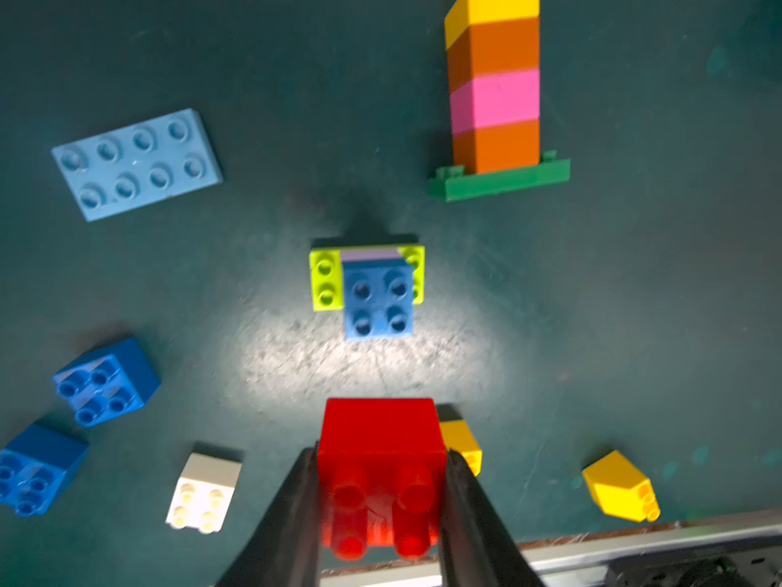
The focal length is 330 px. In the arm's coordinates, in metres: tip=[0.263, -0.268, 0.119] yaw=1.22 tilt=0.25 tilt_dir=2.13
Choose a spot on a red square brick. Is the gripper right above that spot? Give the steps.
Red square brick: at (378, 432)
Where the gripper would land: (383, 471)
Error right in the picture ~ -0.003 m
Error up in the picture ~ 0.021 m
Picture right, in the arm's axes = (cos(yaw), sin(yaw)) = (cos(1.22), sin(1.22)) = (0.344, 0.939)
Picture up, in the arm's axes = (-sin(yaw), cos(yaw)) = (-0.939, 0.344)
Move = error right * picture right + error up * picture up = -0.003 * (0.344, 0.939) + 0.021 * (-0.939, 0.344) = (-0.021, 0.004) m
Goal = tip + move = (0.263, -0.268) + (-0.021, 0.004) = (0.242, -0.264) m
Length of the move = sqrt((-0.021)**2 + 0.004**2) = 0.021 m
Lined up (within 0.02 m)? 0.021 >= 0.02, so no
